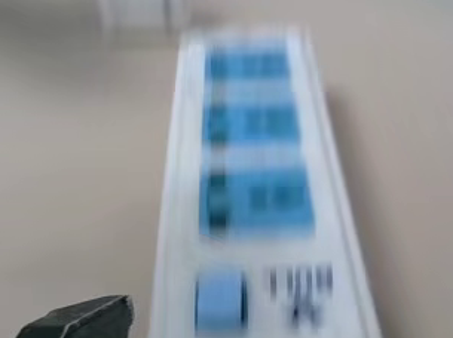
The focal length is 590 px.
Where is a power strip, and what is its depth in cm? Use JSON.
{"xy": [265, 323], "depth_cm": 14.9}
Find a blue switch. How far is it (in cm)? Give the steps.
Position in the image: (222, 288)
Endpoints: (196, 300), (245, 300)
Span in the image = 245 - 196 = 49 px
Actual span: about 1.3 cm
Distance from the camera = focal length * actual span / span in the image = 590 * 1.3 / 49 = 15.7 cm
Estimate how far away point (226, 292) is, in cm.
15.3
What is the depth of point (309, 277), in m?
0.160
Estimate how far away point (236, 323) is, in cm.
14.8
